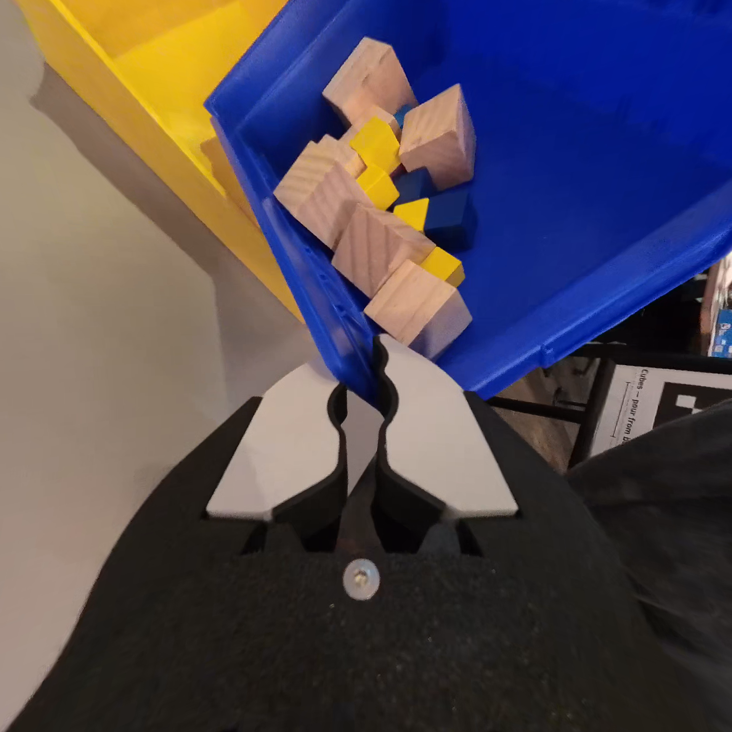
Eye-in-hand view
Prompt: Estimate how far from the lens the spot at pixel (165, 212) is.
Response: 26.6 cm.

Prompt: What's the depth to the spot at pixel (536, 544)?
Response: 5.7 cm.

Prompt: how far away is the spot at pixel (727, 412) from the spot at pixel (165, 212)
Response: 48.3 cm.

Prompt: Does the gap between the lens and the spot at pixel (727, 412) exceed 38 cm?
Response: Nope.

Prompt: Can you tell how far the spot at pixel (249, 494) is from the camera?
Response: 6.6 cm.

Prompt: I'm trying to tell which is farther from the camera, the spot at pixel (33, 519) or the spot at pixel (702, 259).
Response: The spot at pixel (33, 519).

Prompt: How far away from the viewer does the spot at pixel (244, 203) sit?
Response: 29.6 cm.

Prompt: Estimate the true distance between the spot at pixel (702, 259) and the spot at pixel (244, 203).
Response: 32.5 cm.

